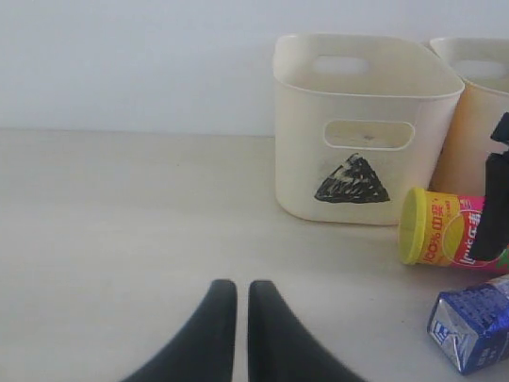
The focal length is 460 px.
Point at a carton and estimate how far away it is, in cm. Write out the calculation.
Location: (496, 316)
Endpoints: (485, 283), (508, 357)
Span in the image = √((508 − 485)² + (357 − 283)²) = 77 px
Physical span ≈ 5.2 cm
Depth = focal length × physical span / span in the image = 460 × 5.2 / 77 = 31.1 cm
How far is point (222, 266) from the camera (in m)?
0.430
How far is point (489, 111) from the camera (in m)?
0.436
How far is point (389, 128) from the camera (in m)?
0.505
